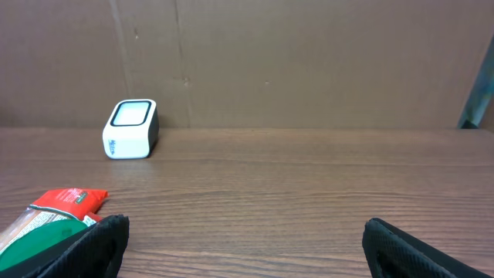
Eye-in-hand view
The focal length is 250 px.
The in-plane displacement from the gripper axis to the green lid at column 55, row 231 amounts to 17 centimeters left and 10 centimeters down.
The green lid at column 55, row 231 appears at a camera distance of 23 centimeters.
